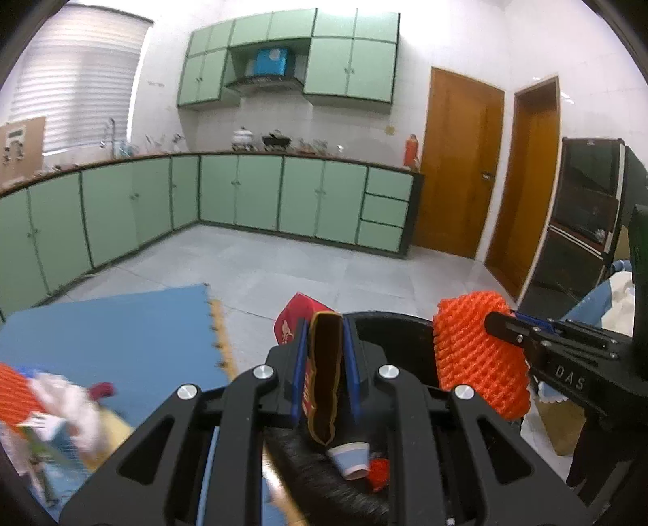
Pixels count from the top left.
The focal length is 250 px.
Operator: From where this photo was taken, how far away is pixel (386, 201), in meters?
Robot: 1.981 m
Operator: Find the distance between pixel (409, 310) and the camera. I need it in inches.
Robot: 55.9 in
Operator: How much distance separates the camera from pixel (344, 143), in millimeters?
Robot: 2348 mm
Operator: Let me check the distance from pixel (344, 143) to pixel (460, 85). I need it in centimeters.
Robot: 149.8 cm
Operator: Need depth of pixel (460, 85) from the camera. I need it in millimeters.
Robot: 1844 mm
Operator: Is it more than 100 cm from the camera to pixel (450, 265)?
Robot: Yes
